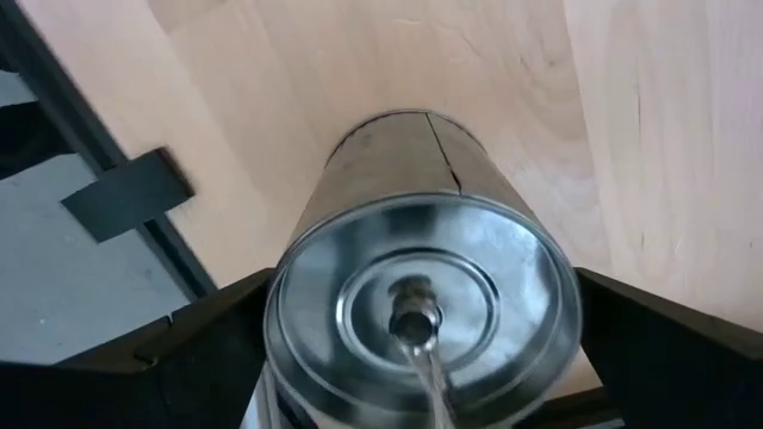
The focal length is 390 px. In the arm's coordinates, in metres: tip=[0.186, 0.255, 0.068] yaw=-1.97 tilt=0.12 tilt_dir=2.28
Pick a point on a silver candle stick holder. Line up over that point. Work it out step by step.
Silver candle stick holder: at (416, 297)
Spot straight below the gripper: (421, 282)
Gap right in the picture ≈ -0.002 m
Gap up in the picture ≈ 0.011 m (as if seen from straight overhead; perspective puts the point's pixel below the landing spot)
Picture right, in the arm's axes = (cos(yaw), sin(yaw)) = (cos(-1.97), sin(-1.97)) = (-0.389, -0.921)
Picture up, in the arm's axes = (-sin(yaw), cos(yaw)) = (0.921, -0.389)
Move = gap right * picture right + gap up * picture up = -0.002 * (-0.389, -0.921) + 0.011 * (0.921, -0.389) = (0.011, -0.002) m
Goal = tip + move = (0.186, 0.255) + (0.011, -0.002) = (0.197, 0.253) m
Distance to move = sqrt(0.011^2 + (-0.002)^2) = 0.011 m
Lined up already (within 0.02 m)? 0.011 < 0.02, so yes
